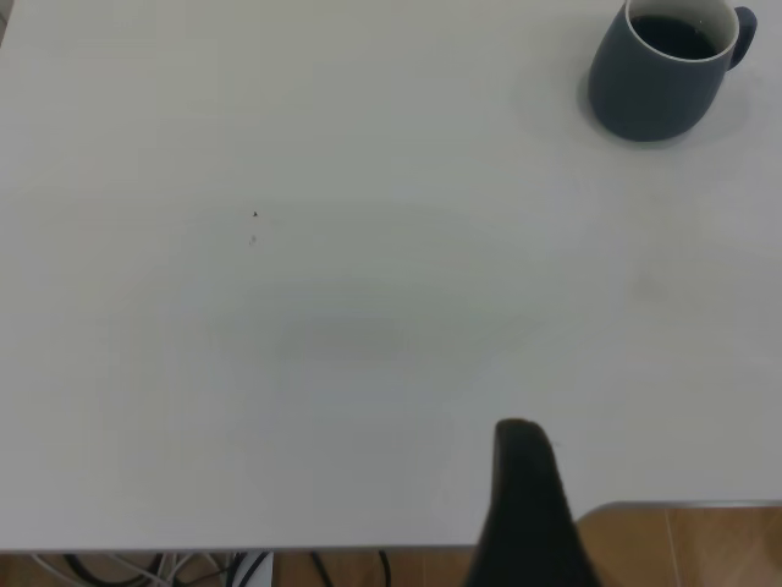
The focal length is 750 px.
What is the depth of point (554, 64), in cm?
63.0
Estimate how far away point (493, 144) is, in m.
0.59
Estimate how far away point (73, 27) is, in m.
0.64
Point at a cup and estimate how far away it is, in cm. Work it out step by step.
Pixel: (655, 87)
Opposite edges: (606, 32), (717, 91)
Size in the image = sqrt((717 - 606)**2 + (91 - 32)**2) = 126 px
True size ~ 9.0 cm
Depth = focal length * true size / size in the image = 750 * 9.0 / 126 = 53.6 cm
